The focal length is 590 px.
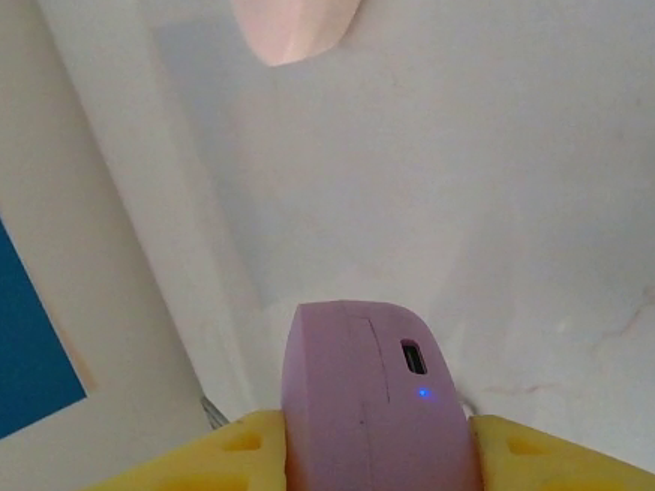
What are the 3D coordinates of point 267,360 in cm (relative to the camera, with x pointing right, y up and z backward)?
(-4.2, -8.2, -43.0)

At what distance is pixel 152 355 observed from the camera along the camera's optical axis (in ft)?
2.67

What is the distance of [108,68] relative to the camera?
498mm

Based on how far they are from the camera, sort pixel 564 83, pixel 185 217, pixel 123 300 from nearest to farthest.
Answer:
pixel 564 83, pixel 185 217, pixel 123 300

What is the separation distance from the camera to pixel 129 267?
0.79m

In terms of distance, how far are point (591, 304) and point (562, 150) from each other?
0.04 meters

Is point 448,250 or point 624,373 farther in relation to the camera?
point 448,250

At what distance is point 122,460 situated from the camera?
804 millimetres

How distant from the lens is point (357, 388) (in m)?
0.08

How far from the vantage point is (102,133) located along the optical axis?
0.66 meters

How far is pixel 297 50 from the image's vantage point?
0.17m

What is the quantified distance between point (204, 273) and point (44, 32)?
0.44m

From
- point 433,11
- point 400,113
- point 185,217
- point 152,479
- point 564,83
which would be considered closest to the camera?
point 152,479

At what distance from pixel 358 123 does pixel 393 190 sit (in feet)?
0.08

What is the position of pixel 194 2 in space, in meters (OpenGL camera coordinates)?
(-0.062, 0.113, -0.277)

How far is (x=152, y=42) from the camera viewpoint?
1.190 ft

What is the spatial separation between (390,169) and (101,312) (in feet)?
2.21

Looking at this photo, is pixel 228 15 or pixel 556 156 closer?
pixel 556 156

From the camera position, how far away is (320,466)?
0.07 meters

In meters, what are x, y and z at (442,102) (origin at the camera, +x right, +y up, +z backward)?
(0.031, 0.038, -0.153)

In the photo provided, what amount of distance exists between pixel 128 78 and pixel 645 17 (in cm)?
42.1

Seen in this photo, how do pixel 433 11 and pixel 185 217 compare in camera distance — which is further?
pixel 185 217

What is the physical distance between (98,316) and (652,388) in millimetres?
747
